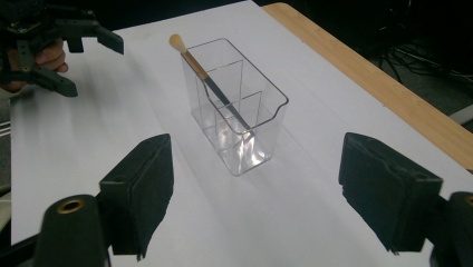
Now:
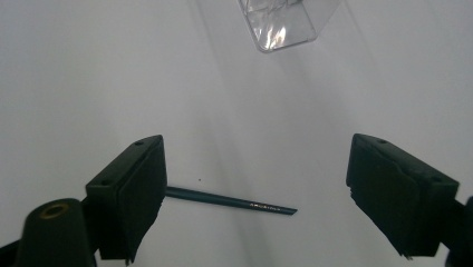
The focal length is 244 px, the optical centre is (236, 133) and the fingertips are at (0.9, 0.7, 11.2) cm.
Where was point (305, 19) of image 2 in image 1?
[259, 146]
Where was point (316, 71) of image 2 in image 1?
[278, 180]
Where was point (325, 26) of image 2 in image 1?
[275, 147]
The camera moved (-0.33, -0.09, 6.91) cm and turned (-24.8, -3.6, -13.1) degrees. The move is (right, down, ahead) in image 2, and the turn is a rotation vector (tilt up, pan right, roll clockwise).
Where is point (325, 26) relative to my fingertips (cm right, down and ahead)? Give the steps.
Same point in image 1: (275, 147)
Lens distortion: small
Without the rotation = (275, 147) rotated by (24.8, 3.6, 13.1) degrees = (302, 49)
Shift in x = 302 - 325 = -23 px
Pixels from centre = 302 - 236 = 66 px
Depth = (focal length * move right - pixels from centre * move ahead) / shift = (244 * (-0.33) - 66 * 6.91) / (-23) = (-80.52 - 456.06) / (-23) = -536.58 / (-23) = 23.3 cm
Right of the camera: about 8.6 cm
Down from the camera: about -10.4 cm
From the fingertips = (right, down, depth) - fingertips = (8.6, -10.4, 23.3) - (0.9, 0.7, 11.2) = (7.7, -11.1, 12.1) cm
Between the fingers? no
